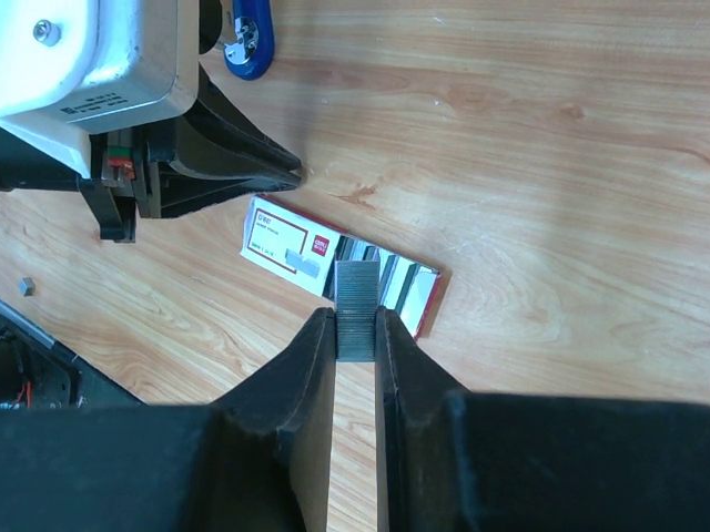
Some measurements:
farther item, the spot at (148, 339) vs the spot at (318, 365) ... The spot at (148, 339)
range the spot at (176, 310) to the spot at (318, 365) ... 28.3 centimeters
the spot at (439, 64)/the spot at (631, 353) closer to camera ... The spot at (631, 353)
farther of the spot at (176, 310) and the spot at (652, 276) ... The spot at (176, 310)
distance from camera to the spot at (101, 313) ... 40.6 centimeters
line length the spot at (439, 64) to the spot at (101, 313) ... 34.2 centimeters
